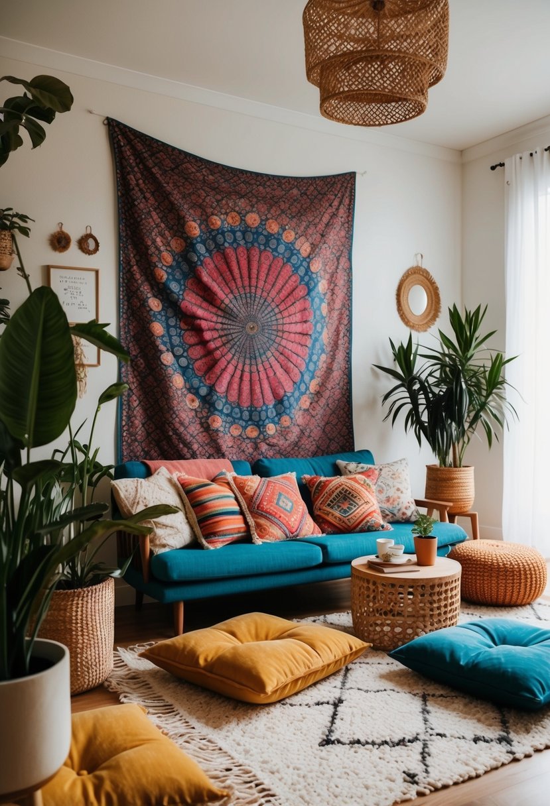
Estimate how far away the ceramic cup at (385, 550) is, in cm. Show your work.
Edges: (385, 538), (385, 561)
True size ≈ 11.3 cm
Size in pixels = 561 − 538 = 23 px
Focal length ≈ 690 px
Distance from the camera = focal length × true size / size in pixels = 690 × 11.3 / 23 = 339.0 cm
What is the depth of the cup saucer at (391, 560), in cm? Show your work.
Edges: (371, 561), (411, 560)
True size ≈ 18.6 cm
Size in pixels = √((411 − 371)² + (561 − 560)²) = 40 px
Distance from the camera = focal length × true size / size in pixels = 690 × 18.6 / 40 = 320.9 cm
